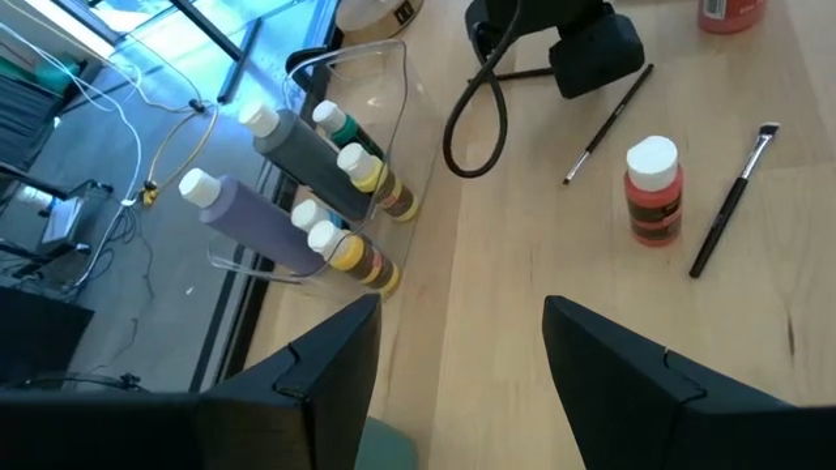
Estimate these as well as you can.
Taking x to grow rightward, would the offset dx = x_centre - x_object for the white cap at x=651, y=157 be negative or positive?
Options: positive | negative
negative
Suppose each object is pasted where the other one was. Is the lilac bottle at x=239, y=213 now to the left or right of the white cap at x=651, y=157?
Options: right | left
right
